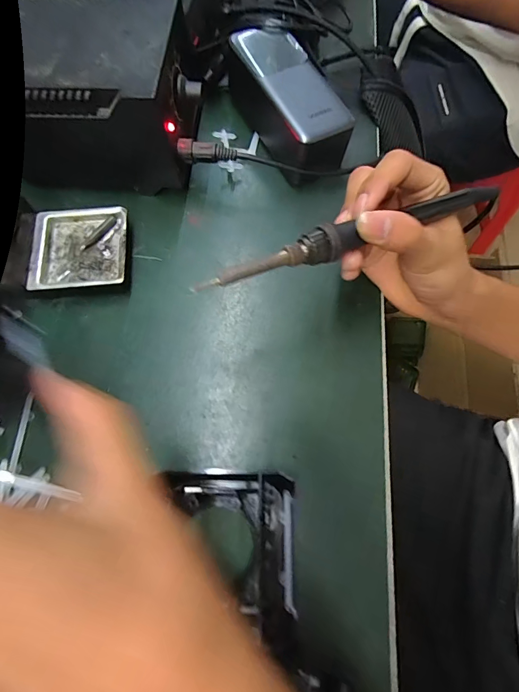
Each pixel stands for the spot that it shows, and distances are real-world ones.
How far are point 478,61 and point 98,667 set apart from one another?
28.87 inches

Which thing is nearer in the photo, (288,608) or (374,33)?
(288,608)

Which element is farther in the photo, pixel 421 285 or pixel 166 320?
pixel 166 320

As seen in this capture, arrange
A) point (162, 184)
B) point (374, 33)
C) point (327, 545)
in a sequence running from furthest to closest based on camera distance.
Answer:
point (374, 33)
point (162, 184)
point (327, 545)

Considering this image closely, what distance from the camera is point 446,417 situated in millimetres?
435

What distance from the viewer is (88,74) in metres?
0.25

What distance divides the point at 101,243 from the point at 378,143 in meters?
0.27

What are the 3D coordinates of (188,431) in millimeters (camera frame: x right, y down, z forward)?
(-50, 61, 264)

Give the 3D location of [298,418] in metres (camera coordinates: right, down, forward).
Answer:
(0.028, 0.052, 0.269)

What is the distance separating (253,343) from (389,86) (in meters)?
0.28

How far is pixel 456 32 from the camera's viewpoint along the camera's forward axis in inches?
21.18

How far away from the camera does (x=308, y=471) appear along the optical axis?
0.26 m

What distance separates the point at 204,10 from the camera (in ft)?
1.11

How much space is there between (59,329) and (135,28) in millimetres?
223

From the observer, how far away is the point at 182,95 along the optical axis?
0.29 m

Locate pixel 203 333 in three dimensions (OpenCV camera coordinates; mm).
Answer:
(-43, -10, 288)

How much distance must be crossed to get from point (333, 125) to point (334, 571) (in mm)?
319

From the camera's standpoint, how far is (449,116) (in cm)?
54.0

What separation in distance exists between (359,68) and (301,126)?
121 millimetres

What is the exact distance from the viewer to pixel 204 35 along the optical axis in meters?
0.34

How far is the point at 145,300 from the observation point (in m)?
0.30

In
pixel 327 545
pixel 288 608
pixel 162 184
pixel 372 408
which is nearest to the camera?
pixel 288 608

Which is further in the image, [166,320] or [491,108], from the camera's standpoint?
[491,108]
